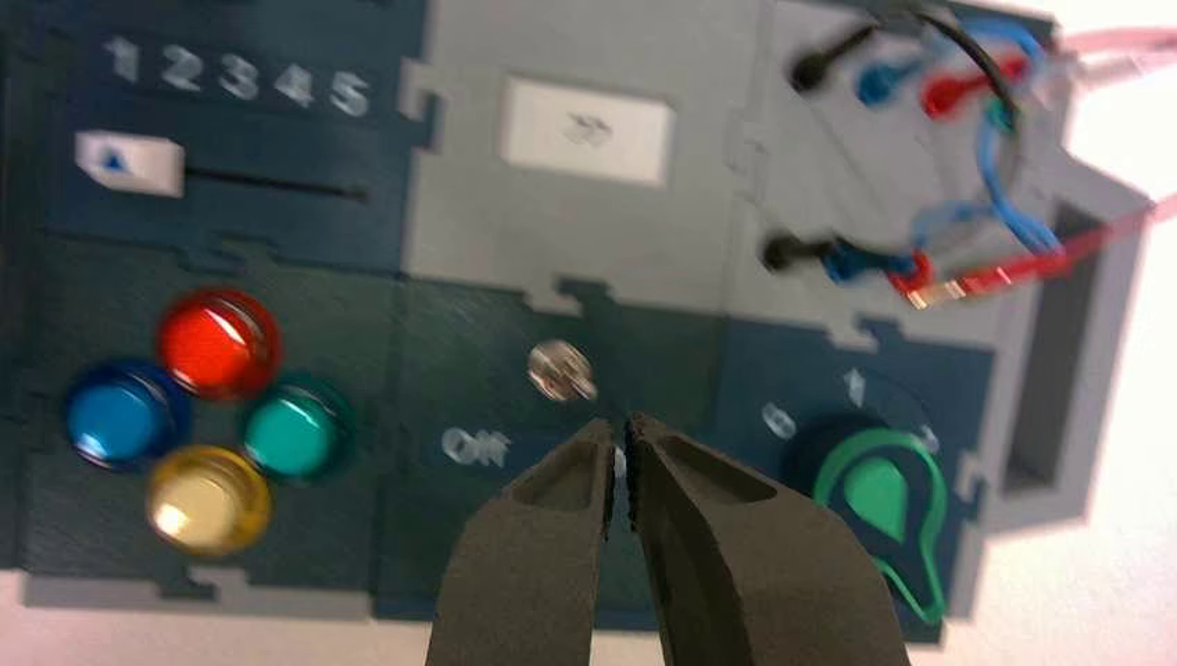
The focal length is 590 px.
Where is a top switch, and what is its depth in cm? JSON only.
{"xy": [562, 369], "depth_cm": 18.3}
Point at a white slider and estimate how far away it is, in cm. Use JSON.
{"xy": [128, 161], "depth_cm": 14.9}
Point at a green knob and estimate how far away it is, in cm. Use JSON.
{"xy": [877, 494], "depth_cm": 17.7}
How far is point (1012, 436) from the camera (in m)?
0.206
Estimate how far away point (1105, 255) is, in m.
0.202
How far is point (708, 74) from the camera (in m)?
0.181
